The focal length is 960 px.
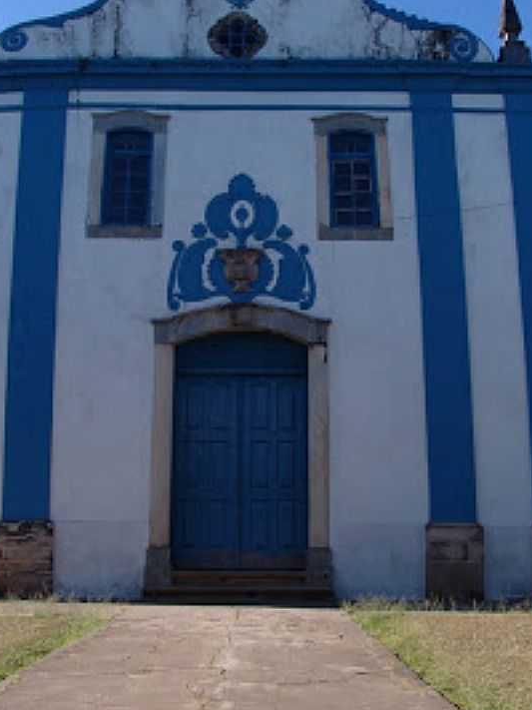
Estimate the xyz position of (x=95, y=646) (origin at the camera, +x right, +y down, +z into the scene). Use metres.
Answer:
(-1.11, 1.89, 6.33)

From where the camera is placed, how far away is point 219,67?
12.0m

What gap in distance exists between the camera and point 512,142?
11.9 m

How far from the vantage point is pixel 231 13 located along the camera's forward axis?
12.4 meters

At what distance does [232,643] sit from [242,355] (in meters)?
5.35

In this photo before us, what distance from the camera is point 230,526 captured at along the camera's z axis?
11.2 m

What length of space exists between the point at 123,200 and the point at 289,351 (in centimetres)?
282

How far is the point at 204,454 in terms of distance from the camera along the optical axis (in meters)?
11.4

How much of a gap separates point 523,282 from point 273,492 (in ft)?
12.8

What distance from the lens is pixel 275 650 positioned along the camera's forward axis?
20.5 feet

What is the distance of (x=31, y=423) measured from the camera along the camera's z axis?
11141 millimetres

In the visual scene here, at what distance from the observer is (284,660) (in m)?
5.82

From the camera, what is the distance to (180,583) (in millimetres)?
10897

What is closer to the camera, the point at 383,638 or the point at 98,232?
the point at 383,638

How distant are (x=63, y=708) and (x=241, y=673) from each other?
51.6 inches

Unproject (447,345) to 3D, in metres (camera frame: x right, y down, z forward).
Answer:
(2.14, -0.12, 11.30)

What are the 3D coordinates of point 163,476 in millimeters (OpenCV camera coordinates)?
(-1176, 1388, 11034)

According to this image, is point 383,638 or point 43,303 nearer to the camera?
point 383,638

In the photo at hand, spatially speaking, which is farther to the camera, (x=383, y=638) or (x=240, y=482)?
(x=240, y=482)

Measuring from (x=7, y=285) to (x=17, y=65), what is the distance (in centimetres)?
287

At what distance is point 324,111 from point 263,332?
117 inches
